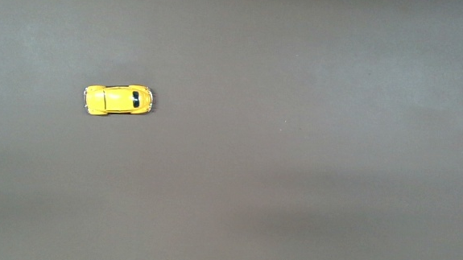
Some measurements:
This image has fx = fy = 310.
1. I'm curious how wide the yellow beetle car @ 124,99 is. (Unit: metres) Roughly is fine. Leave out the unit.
0.04
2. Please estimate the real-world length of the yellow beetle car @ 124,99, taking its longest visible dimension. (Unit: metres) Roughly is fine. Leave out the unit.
0.11
